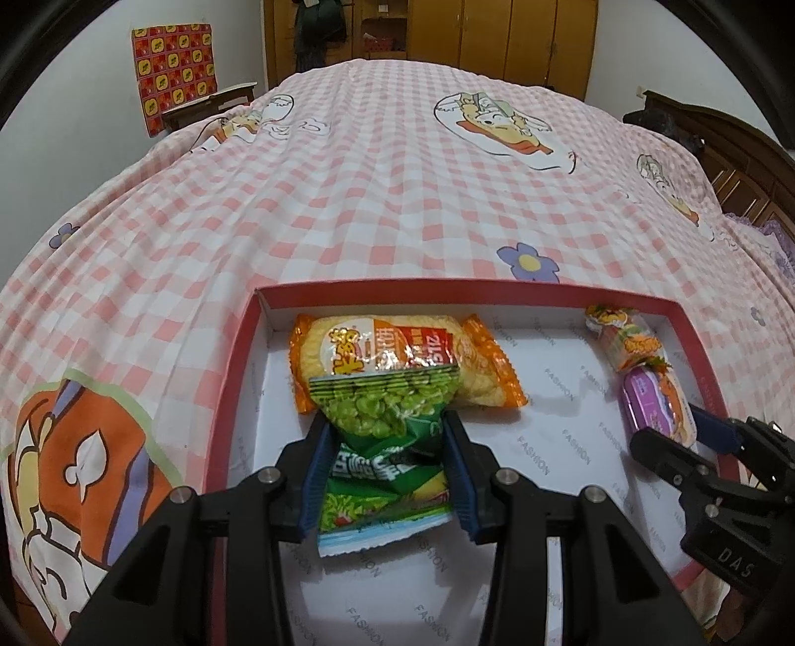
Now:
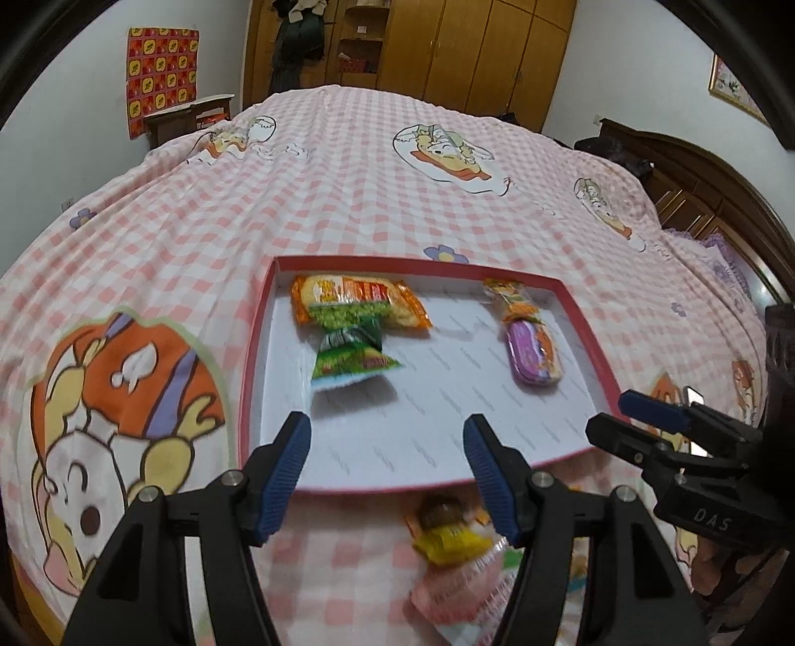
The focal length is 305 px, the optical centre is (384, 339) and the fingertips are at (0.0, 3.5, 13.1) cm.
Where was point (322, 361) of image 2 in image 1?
[335, 502]
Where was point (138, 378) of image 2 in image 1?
[87, 483]
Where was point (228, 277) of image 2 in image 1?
[194, 320]
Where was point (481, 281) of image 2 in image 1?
[583, 309]
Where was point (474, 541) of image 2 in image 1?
out of view
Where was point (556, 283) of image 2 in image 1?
[672, 306]
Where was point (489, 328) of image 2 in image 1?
[597, 384]
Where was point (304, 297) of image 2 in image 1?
[306, 364]
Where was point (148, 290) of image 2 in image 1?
[105, 338]
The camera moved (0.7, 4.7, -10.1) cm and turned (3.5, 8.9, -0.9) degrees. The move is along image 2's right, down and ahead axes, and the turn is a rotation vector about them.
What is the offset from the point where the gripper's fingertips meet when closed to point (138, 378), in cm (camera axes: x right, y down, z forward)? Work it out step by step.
Match in image 1: (87, 483)
Lens distortion: too large to triangulate
Depth ≈ 15.8 cm
Right of the camera ≈ -17.0 cm
Down from the camera ≈ 2.7 cm
Offset = (right, down, depth) - fingertips = (-17.0, 2.7, 15.8) - (0.0, 3.5, 13.1) = (-17.0, -0.8, 2.7) cm
Would closing now pinch that exact spot? no
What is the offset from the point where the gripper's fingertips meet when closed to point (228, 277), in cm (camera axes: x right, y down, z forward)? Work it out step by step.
Match in image 1: (194, 320)
Lens distortion: noticeable, but triangulation still works here
With the camera's turn undone = (194, 320) rotated by (-3.5, -8.9, 0.9) degrees = (121, 334)
Disparity in x = 121 - 228 = -107 px
Pixels from centre = 121 - 384 = -263 px
Depth = (focal length * move right - pixels from centre * move ahead) / disparity = (305 * 0.7 - (-263) * (-10.1)) / (-107) = (213.5 - 2656.3) / (-107) = -2442.8 / (-107) = 22.8 cm
Right of the camera ≈ -13.1 cm
Down from the camera ≈ -5.2 cm
Offset = (right, down, depth) - fingertips = (-13.1, -5.2, 22.8) - (0.0, 3.5, 13.1) = (-13.1, -8.7, 9.7) cm
Would closing now pinch that exact spot? no
